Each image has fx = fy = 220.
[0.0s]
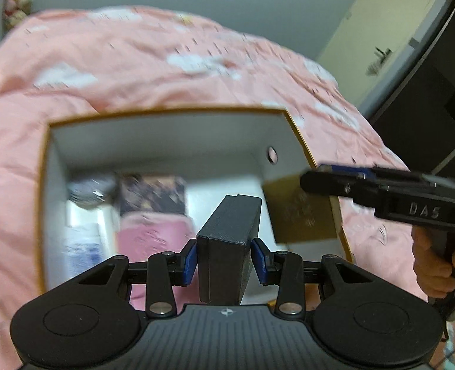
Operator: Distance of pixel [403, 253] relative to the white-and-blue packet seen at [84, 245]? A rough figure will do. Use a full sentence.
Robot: The estimated distance from pixel [403, 253] to the white-and-blue packet seen at [84, 245] is 41 cm.
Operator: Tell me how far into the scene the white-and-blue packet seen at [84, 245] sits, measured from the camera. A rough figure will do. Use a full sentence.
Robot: From the look of it, the white-and-blue packet seen at [84, 245] is 18 cm from the camera.
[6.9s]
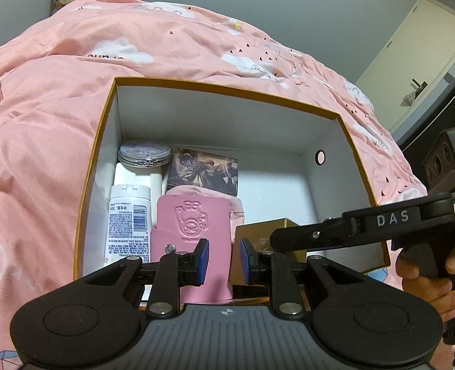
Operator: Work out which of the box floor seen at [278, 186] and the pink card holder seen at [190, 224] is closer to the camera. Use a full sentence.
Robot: Looking at the box floor seen at [278, 186] and the pink card holder seen at [190, 224], the camera sits closer to the pink card holder.
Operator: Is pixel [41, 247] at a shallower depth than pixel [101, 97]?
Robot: yes
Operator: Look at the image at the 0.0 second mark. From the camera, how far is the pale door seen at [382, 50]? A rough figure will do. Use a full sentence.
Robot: From the look of it, the pale door seen at [382, 50] is 145 cm from the camera.
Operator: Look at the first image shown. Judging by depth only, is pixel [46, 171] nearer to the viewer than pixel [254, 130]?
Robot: yes
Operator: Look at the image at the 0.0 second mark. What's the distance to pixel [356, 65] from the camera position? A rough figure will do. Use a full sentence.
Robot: Pixel [356, 65] has a depth from the camera of 178 cm.
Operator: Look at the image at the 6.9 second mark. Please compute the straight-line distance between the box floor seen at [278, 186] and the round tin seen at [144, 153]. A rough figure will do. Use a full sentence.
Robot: The straight-line distance between the box floor seen at [278, 186] and the round tin seen at [144, 153] is 20 cm.
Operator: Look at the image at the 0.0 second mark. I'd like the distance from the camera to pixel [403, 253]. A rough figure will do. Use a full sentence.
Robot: Relative to the camera, pixel [403, 253] sits at a depth of 24 cm.
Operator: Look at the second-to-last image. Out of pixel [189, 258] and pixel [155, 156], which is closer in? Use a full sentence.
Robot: Between pixel [155, 156] and pixel [189, 258], the nearer to the camera turns out to be pixel [189, 258].
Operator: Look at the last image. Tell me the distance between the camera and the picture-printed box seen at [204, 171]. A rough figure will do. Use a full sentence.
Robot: Looking through the camera, the picture-printed box seen at [204, 171] is about 28 cm away.
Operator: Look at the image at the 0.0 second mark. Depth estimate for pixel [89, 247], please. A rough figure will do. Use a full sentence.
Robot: From where the picture was taken, pixel [89, 247] is about 19 cm away.
